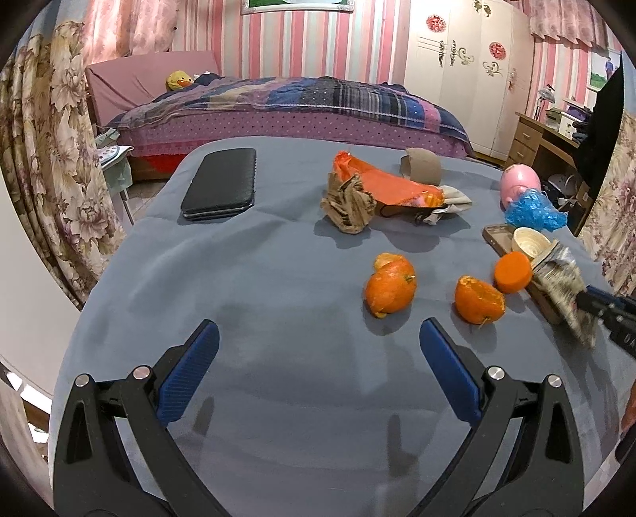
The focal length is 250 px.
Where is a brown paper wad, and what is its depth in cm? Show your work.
Position in the image: (350, 203)
Endpoints: (341, 231), (357, 175)
Size in the image = sqrt((357 - 341)**2 + (231 - 175)**2) = 58 px
True size ~ 5.4 cm
Depth = focal length * true size / size in the image = 250 * 5.4 / 58 = 23.3 cm
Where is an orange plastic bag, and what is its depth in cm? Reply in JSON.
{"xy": [381, 183], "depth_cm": 26.3}
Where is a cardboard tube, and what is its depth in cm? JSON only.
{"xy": [423, 167], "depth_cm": 28.9}
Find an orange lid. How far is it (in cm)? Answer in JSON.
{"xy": [512, 273], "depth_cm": 17.2}
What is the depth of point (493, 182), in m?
0.344
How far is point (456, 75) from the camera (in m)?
1.694
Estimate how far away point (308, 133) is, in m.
1.069
